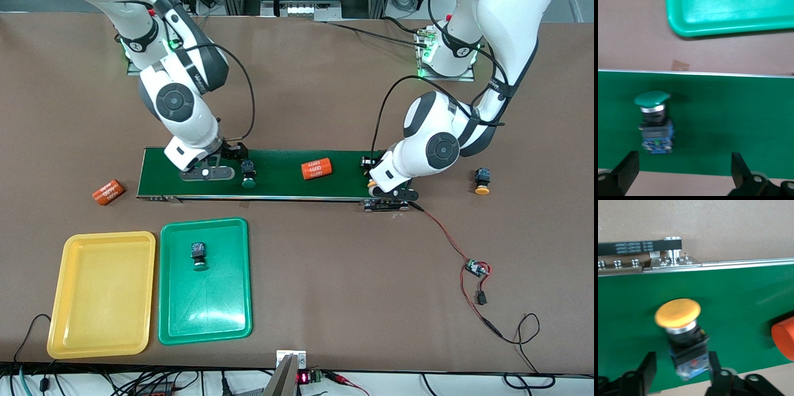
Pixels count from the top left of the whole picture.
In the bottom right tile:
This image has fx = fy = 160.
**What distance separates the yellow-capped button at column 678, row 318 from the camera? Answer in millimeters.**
Close to 143 mm.

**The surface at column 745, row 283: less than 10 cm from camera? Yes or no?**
no

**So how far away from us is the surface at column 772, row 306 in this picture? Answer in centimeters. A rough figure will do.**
It's roughly 19 cm from the lens.

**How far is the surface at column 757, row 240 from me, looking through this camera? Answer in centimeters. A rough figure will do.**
It's roughly 23 cm from the lens.

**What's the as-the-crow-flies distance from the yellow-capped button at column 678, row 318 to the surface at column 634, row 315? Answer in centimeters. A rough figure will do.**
It's about 5 cm.

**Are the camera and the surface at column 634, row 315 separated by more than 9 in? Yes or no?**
no

